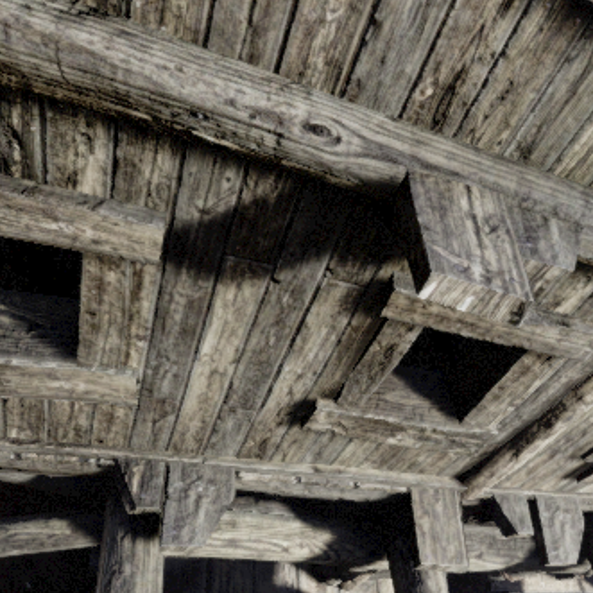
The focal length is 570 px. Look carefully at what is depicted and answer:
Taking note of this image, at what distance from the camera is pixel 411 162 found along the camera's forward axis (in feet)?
7.25

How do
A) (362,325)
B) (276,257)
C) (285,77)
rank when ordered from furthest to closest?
(362,325)
(276,257)
(285,77)

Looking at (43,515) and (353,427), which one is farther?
(43,515)

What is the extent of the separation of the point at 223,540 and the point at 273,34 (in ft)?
12.4

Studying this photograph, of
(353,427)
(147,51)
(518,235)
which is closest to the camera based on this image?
(147,51)

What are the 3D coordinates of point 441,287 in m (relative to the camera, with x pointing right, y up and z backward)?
(0.50, 0.02, -1.92)

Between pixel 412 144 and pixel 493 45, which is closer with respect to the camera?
pixel 493 45

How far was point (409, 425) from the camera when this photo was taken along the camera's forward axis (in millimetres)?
3690

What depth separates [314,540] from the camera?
472 centimetres

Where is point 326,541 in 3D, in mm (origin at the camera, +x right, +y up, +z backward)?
(271, -2148, -4754)

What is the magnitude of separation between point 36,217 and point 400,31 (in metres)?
1.52

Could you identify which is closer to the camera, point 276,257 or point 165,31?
point 165,31

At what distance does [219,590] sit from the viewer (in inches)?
247

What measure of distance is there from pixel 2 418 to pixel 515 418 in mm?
3321

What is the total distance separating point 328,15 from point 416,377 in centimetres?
258

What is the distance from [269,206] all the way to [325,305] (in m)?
0.67

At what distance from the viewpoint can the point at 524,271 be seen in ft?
6.79

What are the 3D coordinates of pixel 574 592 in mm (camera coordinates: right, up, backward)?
(4084, -4339, -7543)

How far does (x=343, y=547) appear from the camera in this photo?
4.79m

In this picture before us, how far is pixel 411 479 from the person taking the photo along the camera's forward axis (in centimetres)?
446

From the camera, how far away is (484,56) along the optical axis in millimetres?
2058

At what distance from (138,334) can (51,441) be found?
130cm

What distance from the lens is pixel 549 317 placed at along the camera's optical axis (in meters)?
2.99
